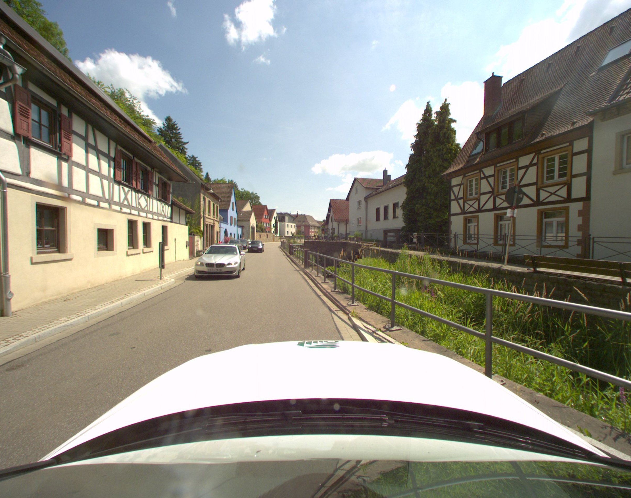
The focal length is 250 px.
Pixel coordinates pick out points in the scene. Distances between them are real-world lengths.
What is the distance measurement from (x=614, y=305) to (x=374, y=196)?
3095 cm

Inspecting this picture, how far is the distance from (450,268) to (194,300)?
8.52 meters

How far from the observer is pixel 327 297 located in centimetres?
709

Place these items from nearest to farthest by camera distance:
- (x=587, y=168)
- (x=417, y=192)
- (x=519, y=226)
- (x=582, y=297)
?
(x=582, y=297)
(x=587, y=168)
(x=519, y=226)
(x=417, y=192)

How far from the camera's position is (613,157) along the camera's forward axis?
10.0 metres

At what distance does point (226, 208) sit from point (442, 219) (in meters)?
35.1

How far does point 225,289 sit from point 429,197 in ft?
61.3

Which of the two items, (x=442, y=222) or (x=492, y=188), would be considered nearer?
(x=492, y=188)

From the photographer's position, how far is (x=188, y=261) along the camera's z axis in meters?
17.5

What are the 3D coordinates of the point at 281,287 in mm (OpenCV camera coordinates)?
(-1199, 1318, 8844)

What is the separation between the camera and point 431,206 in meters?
21.6

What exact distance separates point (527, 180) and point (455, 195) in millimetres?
5036

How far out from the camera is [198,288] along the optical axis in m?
8.54

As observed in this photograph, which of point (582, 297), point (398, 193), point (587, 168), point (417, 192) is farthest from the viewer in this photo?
point (398, 193)

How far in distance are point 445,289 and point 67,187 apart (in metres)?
11.3

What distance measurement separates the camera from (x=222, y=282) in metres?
9.75

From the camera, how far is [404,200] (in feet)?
83.5

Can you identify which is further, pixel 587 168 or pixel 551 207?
pixel 551 207

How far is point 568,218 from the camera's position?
1152cm

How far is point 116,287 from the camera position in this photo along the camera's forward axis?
25.5 ft

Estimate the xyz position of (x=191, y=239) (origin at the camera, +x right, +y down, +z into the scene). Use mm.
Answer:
(-10799, -837, 21896)

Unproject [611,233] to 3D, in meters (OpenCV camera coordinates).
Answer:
(11.81, -0.60, 10.15)

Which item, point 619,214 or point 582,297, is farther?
point 619,214
